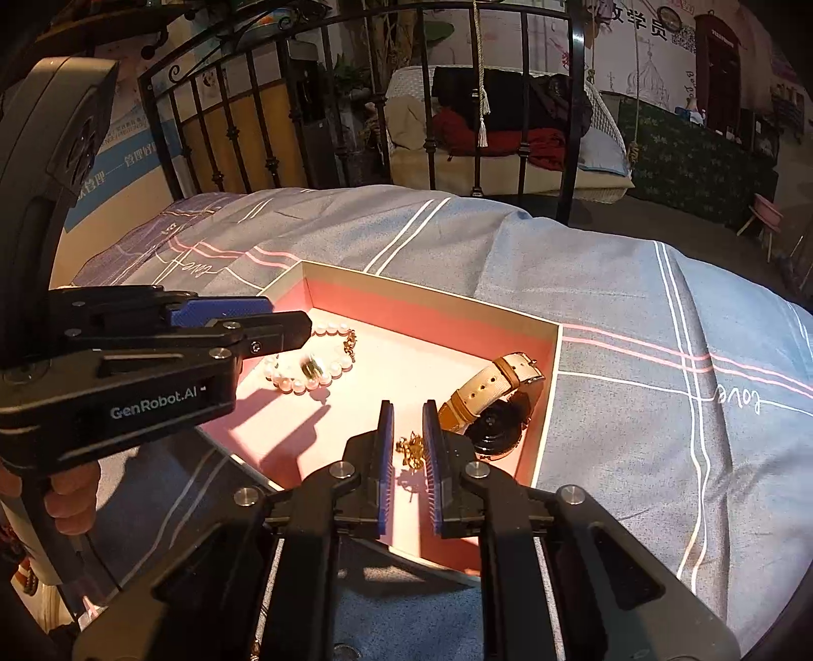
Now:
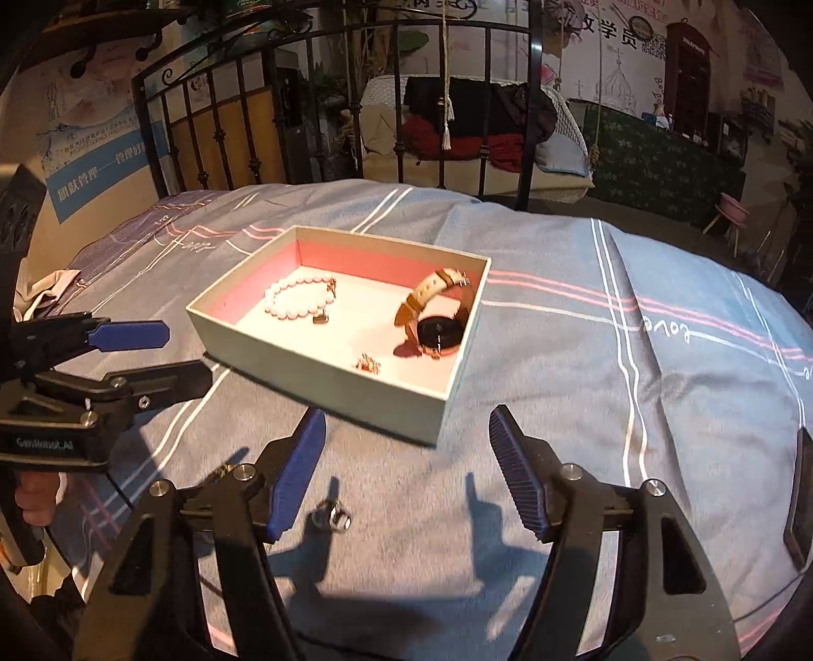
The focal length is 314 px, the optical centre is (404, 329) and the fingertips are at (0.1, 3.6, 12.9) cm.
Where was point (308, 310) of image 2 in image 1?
[319, 381]
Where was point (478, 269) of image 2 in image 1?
[546, 337]
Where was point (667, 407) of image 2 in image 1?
[731, 506]
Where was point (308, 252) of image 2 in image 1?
[322, 292]
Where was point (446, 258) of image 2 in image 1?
[505, 320]
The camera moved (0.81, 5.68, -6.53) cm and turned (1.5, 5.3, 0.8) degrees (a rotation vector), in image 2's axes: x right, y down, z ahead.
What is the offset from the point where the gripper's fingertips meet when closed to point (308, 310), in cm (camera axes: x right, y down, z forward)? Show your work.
Same point in image 1: (319, 381)
Lens distortion: small
Without the rotation = (319, 381) rotated by (-1.5, -5.3, -0.8) degrees = (287, 393)
Disparity in y = 393 - 310 = 83 px
Pixels from centre = 393 - 329 = 64 px
Depth = (focal length * move down - pixels from centre * move ahead) / disparity = (314 * 5.68 - 64 * (-6.53)) / 83 = (1783.52 - (-417.92)) / 83 = 2201.44 / 83 = 26.5 cm
Right of the camera ≈ -8.4 cm
Down from the camera ≈ -1.6 cm
From the fingertips = (right, down, depth) - fingertips = (-8.4, -1.6, 26.5) - (0.1, 3.6, 12.9) = (-8.5, -5.2, 13.6) cm
Is that point where the fingertips would close? no
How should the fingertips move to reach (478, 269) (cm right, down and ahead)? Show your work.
Same point in image 1: (546, 337)
Lens distortion: small
Without the rotation = (546, 337) rotated by (-1.5, -5.3, -0.8) degrees = (513, 343)
Disparity in y = 343 - 269 = 74 px
Pixels from centre = 343 - 329 = 14 px
Depth = (focal length * move down - pixels from centre * move ahead) / disparity = (314 * 5.68 - 14 * (-6.53)) / 74 = (1783.52 - (-91.42)) / 74 = 1874.94 / 74 = 25.3 cm
Right of the camera ≈ 6.1 cm
Down from the camera ≈ -5.0 cm
From the fingertips = (right, down, depth) - fingertips = (6.1, -5.0, 25.3) - (0.1, 3.6, 12.9) = (6.0, -8.6, 12.4) cm
Is that point where the fingertips would close? no
